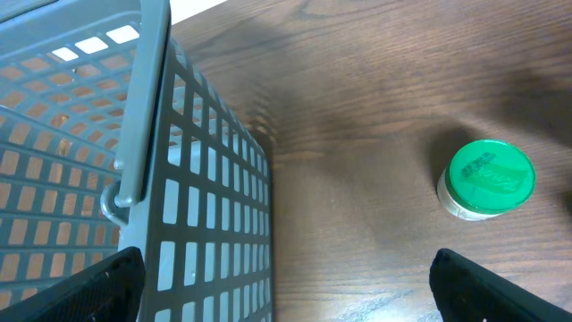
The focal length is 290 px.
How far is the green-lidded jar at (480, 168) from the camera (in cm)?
24.9
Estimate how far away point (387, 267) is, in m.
0.335
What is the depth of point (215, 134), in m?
0.238
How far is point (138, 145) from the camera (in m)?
0.131
